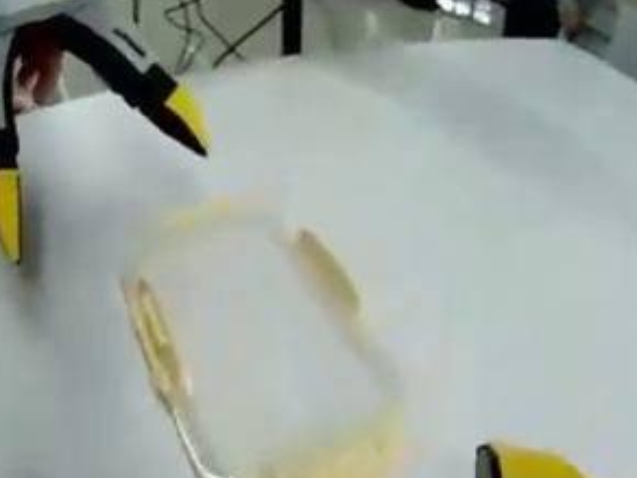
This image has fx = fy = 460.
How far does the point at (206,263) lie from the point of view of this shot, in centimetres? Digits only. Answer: 27.7
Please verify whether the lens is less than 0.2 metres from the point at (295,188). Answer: no
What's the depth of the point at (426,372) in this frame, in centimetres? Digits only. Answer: 23.3
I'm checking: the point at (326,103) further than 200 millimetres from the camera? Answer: yes
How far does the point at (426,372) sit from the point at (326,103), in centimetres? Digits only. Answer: 32.0
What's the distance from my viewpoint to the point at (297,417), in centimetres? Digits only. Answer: 20.6
